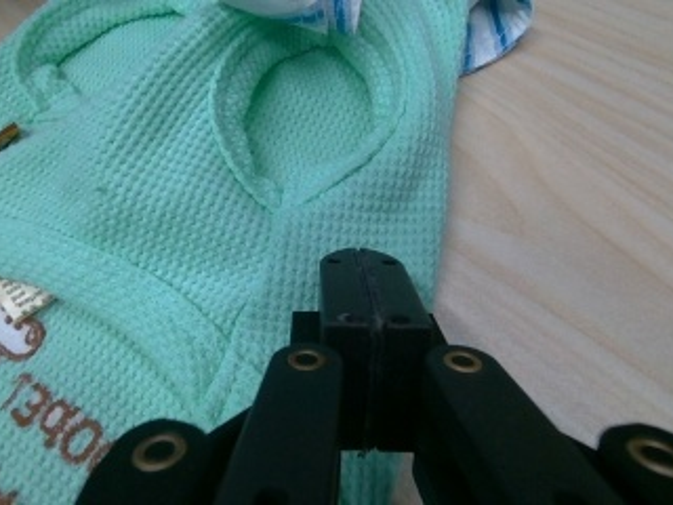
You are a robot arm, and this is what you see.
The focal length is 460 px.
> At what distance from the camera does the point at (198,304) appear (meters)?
0.093 m.
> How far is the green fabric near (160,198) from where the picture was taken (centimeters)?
9.7 cm.
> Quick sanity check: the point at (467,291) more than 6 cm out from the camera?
Yes.
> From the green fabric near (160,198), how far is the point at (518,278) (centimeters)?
8.9 cm.
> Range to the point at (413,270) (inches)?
4.0 in.
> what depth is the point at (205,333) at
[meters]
0.090 m.
